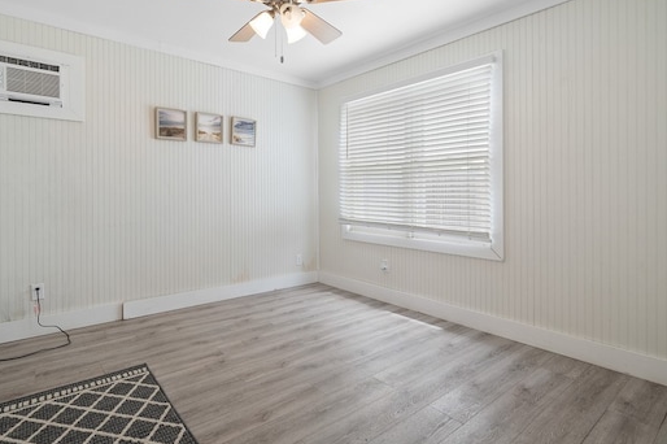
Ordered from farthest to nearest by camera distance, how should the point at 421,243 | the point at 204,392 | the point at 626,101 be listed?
the point at 421,243 → the point at 626,101 → the point at 204,392

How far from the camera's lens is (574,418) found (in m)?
2.04

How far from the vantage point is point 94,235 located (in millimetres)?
3050

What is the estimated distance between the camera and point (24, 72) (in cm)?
258

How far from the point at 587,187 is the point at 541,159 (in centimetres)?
37

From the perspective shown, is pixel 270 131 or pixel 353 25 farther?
pixel 270 131

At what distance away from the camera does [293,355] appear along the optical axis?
266cm

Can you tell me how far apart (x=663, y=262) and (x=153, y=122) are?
4160 mm

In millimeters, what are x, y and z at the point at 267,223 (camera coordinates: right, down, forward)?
(-832, 14, 4351)

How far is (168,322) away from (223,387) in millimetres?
1349

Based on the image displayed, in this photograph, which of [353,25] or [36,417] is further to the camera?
[353,25]

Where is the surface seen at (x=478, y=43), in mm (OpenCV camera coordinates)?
(1264, -1587, 3158)

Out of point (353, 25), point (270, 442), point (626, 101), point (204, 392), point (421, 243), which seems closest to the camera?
point (270, 442)

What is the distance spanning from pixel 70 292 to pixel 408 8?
3762mm

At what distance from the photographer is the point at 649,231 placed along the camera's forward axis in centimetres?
247

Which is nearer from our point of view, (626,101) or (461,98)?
(626,101)

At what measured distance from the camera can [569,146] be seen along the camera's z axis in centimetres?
274

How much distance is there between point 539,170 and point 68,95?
13.0 feet

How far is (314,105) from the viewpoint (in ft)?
15.7

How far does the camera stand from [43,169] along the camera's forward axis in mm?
2756

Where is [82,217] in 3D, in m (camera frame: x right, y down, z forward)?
(-2.25, -0.04, 2.97)

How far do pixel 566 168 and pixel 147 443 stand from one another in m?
3.17

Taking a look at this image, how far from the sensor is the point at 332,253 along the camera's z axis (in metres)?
4.72
